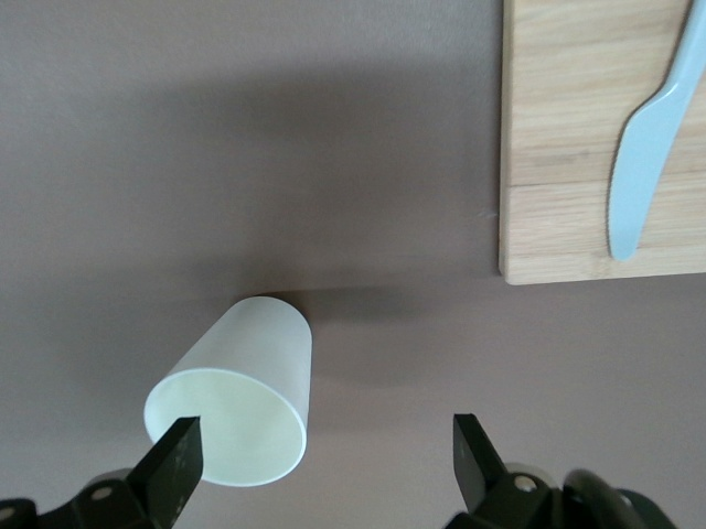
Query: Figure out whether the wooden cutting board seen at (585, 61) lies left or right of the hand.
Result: Right
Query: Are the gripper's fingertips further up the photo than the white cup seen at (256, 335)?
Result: No
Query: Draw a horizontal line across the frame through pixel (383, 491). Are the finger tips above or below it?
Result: Above
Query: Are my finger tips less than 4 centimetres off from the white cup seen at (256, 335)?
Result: No
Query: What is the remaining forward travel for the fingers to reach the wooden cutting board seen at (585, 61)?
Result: 33 millimetres
